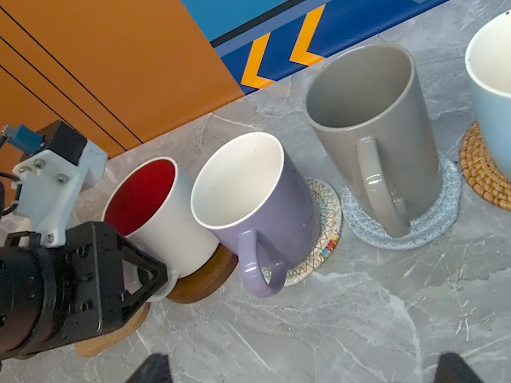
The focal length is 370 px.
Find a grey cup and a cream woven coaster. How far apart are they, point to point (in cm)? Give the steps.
Grey cup: pixel (369, 142), depth ≈ 23.3 cm
Cream woven coaster: pixel (329, 229), depth ≈ 33.9 cm
Offset across the image ≈ 7.2 cm
Depth offset = 33.9 - 23.3 = 10.6 cm
Distance = sqrt(offset across the image^2 + depth offset^2) = sqrt(7.2^2 + 10.6^2) = 12.8 cm
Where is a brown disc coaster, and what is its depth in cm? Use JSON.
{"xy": [203, 281], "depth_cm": 35.9}
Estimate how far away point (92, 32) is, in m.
0.50
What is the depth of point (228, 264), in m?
0.36
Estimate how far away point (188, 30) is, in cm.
50.6
